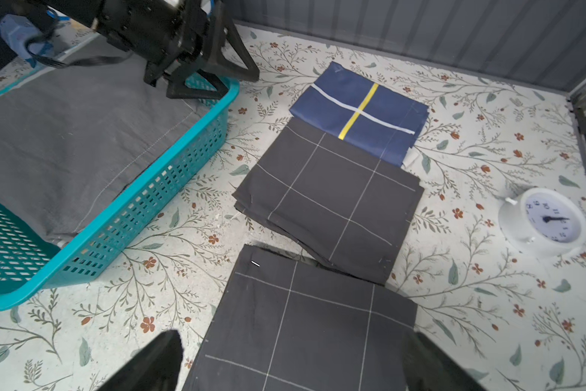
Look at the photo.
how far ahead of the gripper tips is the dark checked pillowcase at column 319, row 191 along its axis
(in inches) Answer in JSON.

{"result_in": 11.0}

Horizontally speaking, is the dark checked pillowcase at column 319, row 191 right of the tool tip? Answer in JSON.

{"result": true}

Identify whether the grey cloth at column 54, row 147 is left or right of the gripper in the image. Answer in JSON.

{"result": "left"}

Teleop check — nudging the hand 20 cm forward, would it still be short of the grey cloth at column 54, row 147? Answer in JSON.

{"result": true}

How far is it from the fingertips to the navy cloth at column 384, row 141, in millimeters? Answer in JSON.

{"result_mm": 376}

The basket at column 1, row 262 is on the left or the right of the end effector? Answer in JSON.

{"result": "left"}

